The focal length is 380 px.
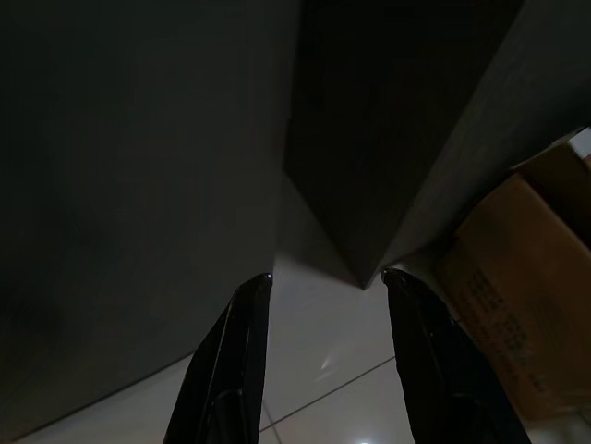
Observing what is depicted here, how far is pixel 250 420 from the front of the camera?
0.241ft

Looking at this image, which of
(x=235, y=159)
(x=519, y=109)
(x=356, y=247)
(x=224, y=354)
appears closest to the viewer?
(x=224, y=354)

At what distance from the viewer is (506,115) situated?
20.38 inches

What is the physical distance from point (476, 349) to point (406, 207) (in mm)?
558

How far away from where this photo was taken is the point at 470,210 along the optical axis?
723 millimetres

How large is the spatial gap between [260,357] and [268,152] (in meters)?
0.317

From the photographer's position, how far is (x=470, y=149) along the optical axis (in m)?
0.542

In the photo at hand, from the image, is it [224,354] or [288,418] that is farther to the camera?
[288,418]

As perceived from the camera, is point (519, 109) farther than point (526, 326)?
No

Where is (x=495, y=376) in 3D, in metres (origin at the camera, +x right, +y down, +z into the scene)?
(0.038, 0.030, 0.070)

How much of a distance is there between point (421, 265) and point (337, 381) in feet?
1.128

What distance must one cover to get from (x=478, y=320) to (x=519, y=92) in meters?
0.481

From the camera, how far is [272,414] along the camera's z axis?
2.292 feet

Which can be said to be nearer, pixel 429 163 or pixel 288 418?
pixel 429 163

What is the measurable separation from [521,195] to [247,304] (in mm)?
658

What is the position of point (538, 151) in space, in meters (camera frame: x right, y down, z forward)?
(0.455, -0.122, 0.690)

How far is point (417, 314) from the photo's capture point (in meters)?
0.086

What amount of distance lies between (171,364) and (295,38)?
65.5 cm

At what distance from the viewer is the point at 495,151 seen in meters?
0.595

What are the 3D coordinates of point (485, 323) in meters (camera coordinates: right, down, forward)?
(0.388, 0.215, 0.755)

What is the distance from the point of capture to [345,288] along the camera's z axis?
0.850m

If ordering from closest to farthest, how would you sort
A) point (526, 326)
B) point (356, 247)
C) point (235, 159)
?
point (235, 159) < point (526, 326) < point (356, 247)

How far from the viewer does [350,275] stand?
0.870 metres
